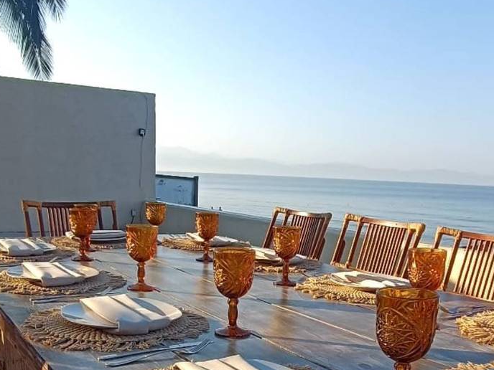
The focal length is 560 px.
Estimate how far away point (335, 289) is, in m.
1.647
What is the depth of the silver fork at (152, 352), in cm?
104.0
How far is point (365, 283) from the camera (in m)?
1.763
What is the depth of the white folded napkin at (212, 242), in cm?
252.1
